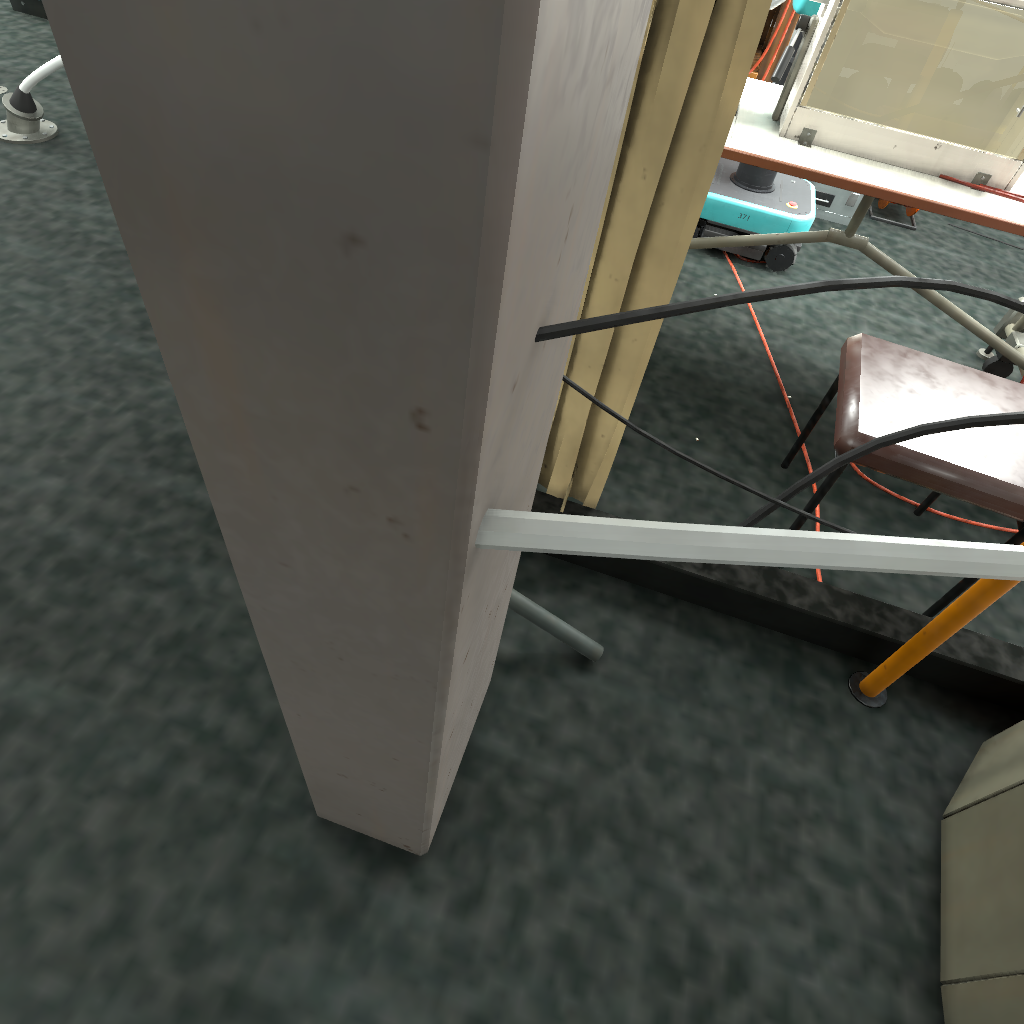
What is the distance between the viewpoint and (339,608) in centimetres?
57.6

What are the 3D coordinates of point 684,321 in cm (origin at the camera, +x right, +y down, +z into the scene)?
(64.7, -71.5, 243.1)

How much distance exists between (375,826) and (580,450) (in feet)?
2.940

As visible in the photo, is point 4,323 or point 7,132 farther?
point 7,132

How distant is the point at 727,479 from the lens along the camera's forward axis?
0.998 metres

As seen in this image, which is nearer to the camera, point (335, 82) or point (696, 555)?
point (335, 82)

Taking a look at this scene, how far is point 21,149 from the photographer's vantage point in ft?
8.555

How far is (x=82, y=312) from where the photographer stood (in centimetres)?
200.7

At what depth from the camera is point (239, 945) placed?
3.430 ft

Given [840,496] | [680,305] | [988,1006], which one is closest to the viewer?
[680,305]

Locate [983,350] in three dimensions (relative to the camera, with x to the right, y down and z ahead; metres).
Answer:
(1.849, -0.633, 2.540)

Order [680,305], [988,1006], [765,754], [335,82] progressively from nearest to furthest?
[335,82] < [680,305] < [988,1006] < [765,754]

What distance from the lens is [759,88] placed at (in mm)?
1996

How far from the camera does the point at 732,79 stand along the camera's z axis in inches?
38.49

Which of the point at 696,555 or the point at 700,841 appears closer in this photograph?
the point at 696,555

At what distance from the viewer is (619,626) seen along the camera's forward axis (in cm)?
152.9

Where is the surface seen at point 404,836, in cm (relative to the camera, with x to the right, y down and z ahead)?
(-18.1, 54.5, 108.8)

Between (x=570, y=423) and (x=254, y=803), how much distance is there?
99.0 cm

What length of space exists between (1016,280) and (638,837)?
327.8 cm

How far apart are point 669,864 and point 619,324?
109.5 centimetres

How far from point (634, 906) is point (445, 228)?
1.226 metres

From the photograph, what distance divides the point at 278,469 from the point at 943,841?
4.891 ft

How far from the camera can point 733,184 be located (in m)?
2.724
